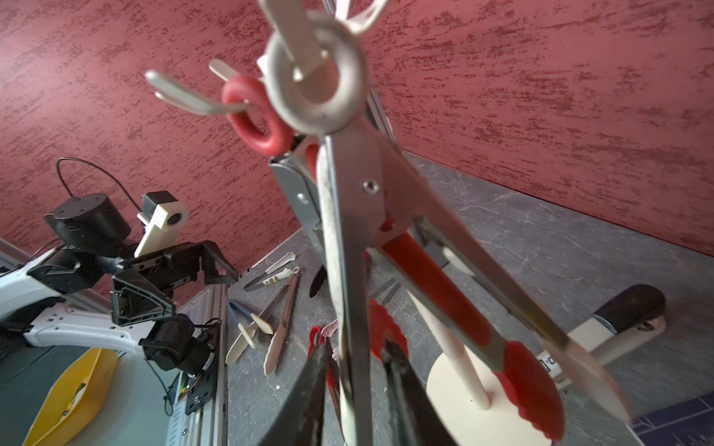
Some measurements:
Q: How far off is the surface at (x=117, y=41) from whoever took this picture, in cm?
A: Looks like 56.6 cm.
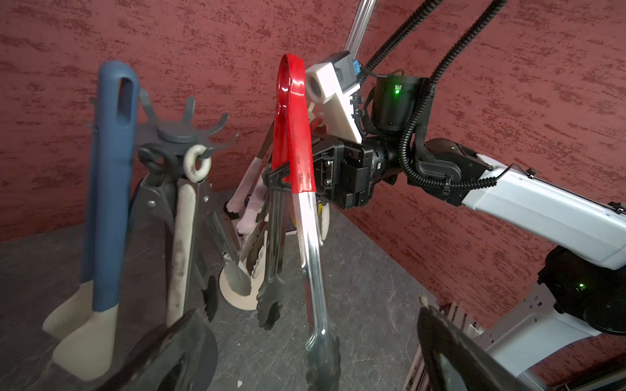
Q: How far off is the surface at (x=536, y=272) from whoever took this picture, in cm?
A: Looks like 58.6 cm.
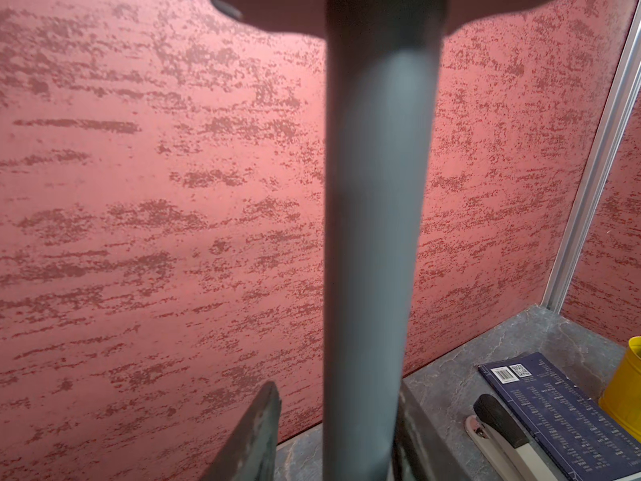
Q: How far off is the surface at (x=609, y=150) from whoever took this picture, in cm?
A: Looks like 52.4 cm.
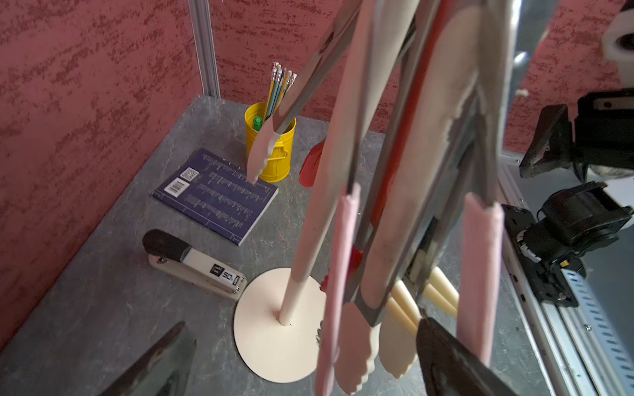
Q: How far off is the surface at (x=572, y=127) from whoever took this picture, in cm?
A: Looks like 27.9 cm.
